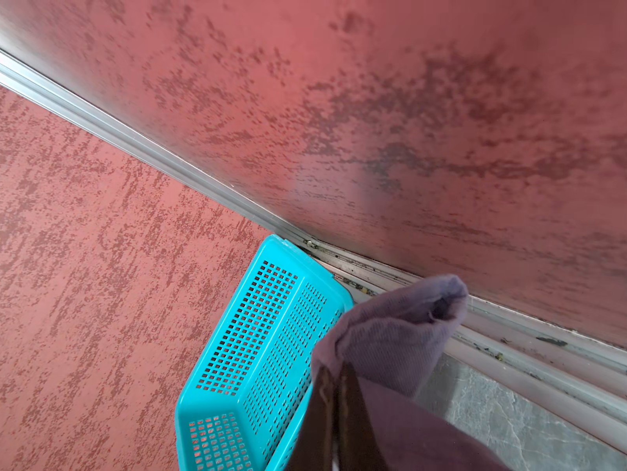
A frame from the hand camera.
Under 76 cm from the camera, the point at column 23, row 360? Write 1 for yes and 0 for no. 1
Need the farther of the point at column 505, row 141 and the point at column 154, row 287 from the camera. As for the point at column 505, row 141 and the point at column 154, row 287, the farther away is the point at column 154, row 287.
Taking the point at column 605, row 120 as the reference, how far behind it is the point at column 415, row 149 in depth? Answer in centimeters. The camera's distance to the point at column 415, row 149 is greater than its distance to the point at column 605, row 120 by 4.3 cm.
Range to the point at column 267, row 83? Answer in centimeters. The point at column 267, row 83 sits 10.6 cm from the camera.
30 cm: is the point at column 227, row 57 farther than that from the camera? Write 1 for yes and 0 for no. 0
